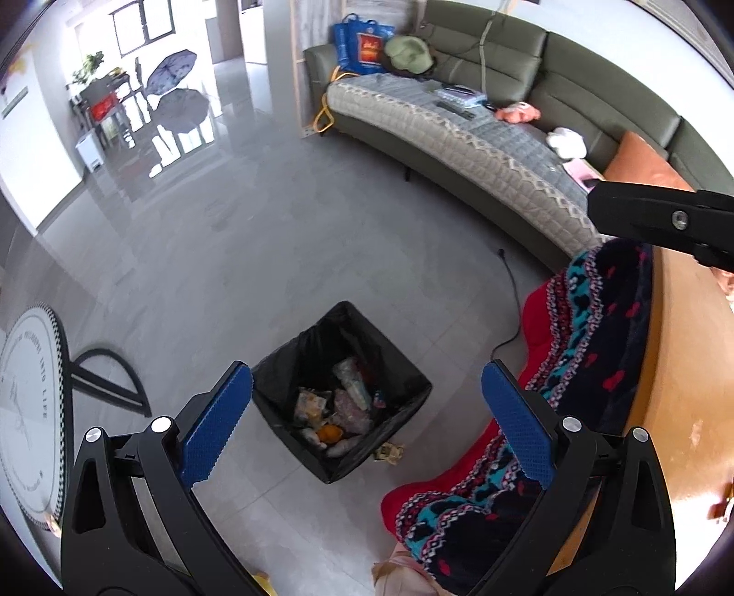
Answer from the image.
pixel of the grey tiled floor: (x=230, y=229)
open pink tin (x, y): not in this picture
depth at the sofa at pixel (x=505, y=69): 38 inches
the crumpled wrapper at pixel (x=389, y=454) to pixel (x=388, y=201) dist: 41 inches
